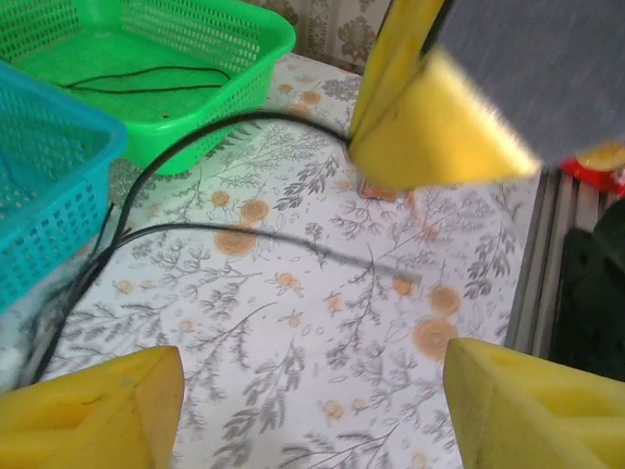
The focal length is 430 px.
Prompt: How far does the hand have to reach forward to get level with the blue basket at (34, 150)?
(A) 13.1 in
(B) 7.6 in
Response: A

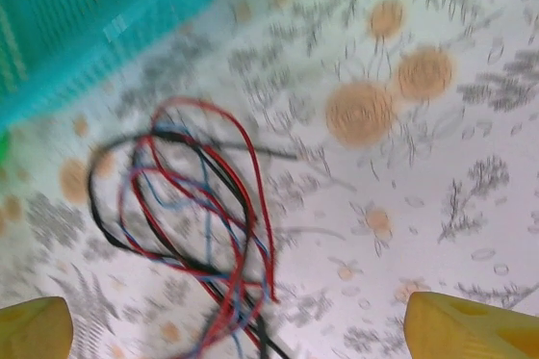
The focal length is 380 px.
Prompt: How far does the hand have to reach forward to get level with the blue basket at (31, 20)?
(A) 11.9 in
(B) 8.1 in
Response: A

